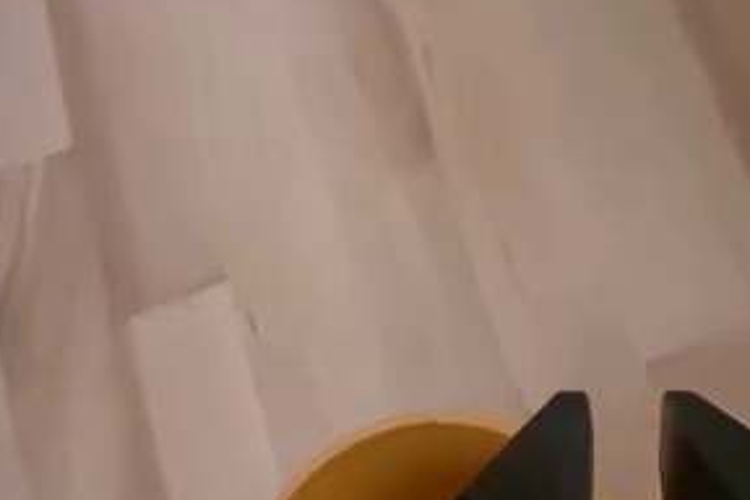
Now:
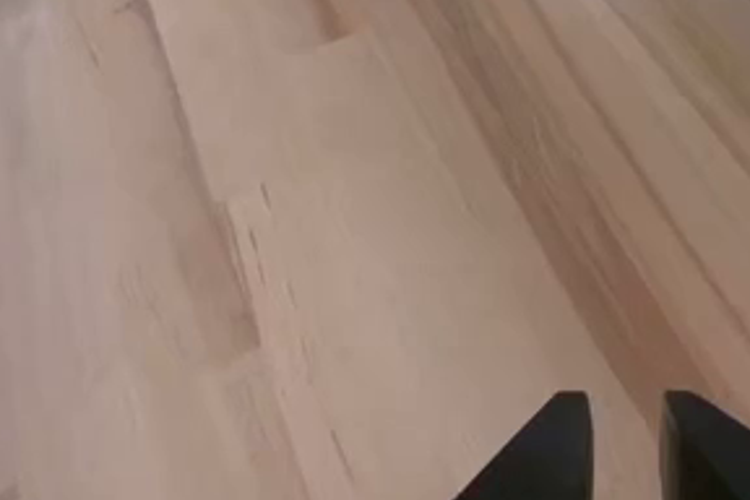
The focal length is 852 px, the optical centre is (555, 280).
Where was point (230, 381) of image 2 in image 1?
[410, 191]
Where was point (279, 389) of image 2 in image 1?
[456, 203]
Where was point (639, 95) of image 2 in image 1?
out of view
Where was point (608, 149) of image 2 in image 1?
out of view
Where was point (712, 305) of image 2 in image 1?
out of view
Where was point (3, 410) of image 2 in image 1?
[203, 198]
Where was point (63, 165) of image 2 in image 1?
out of view
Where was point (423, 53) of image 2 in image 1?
out of view
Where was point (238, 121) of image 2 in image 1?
out of view
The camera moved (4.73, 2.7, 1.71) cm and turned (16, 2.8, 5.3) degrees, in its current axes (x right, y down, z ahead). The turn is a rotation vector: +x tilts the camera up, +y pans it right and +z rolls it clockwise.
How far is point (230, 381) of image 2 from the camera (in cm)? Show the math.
In image 1: (410, 191)
Lens distortion: small
Without the rotation = (410, 191) rotated by (-16, -2.8, -5.3) degrees = (368, 447)
Shift in x = 368 - 230 = 138 px
Pixels from centre = 368 - 555 = -187 px
Depth = (focal length · move right - pixels from centre · move ahead) / shift = (852 · 4.73 - (-187) · 1.71) / 138 = (4029.96 - (-319.77)) / 138 = 4349.73 / 138 = 31.5 cm
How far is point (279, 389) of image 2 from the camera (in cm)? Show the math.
In image 1: (456, 203)
Lens distortion: small
Without the rotation = (456, 203) rotated by (-16, -2.8, -5.3) degrees = (416, 455)
Shift in x = 416 - 279 = 137 px
Pixels from centre = 416 - 555 = -139 px
Depth = (focal length · move right - pixels from centre · move ahead) / shift = (852 · 4.73 - (-139) · 1.71) / 137 = (4029.96 - (-237.69)) / 137 = 4267.65 / 137 = 31.2 cm
